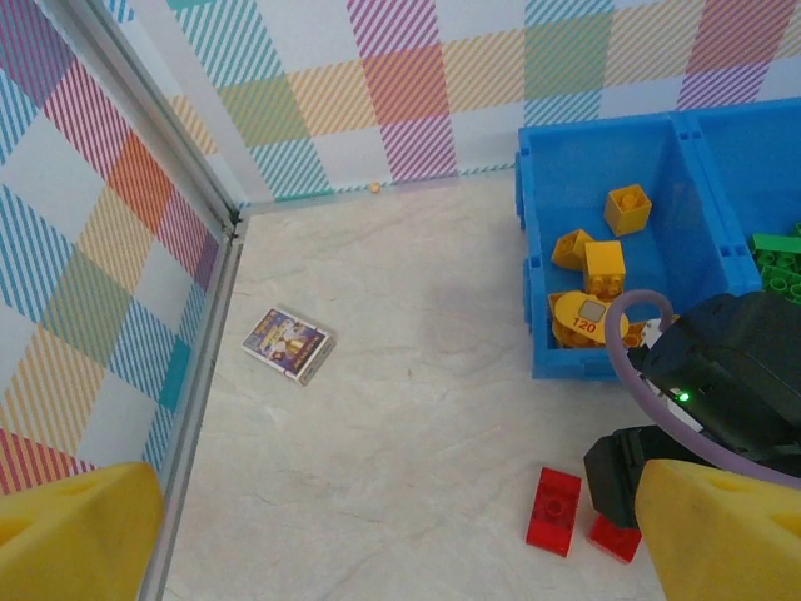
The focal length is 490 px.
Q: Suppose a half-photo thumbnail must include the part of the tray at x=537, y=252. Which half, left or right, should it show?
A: Right.
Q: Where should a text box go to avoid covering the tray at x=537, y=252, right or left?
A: Left.
